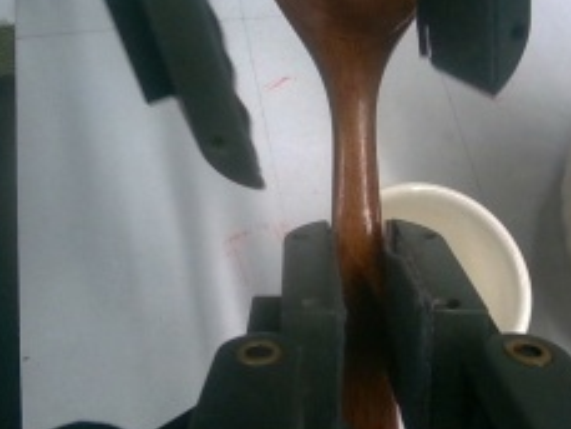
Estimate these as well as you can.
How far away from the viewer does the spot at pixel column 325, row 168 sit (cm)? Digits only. 24.5
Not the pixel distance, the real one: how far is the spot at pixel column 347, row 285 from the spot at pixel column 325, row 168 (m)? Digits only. 0.154
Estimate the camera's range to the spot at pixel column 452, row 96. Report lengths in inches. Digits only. 10.4
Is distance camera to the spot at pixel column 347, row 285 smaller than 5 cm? nope
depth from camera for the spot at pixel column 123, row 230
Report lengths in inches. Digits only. 8.9
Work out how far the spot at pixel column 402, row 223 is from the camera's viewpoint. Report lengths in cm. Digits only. 9.8
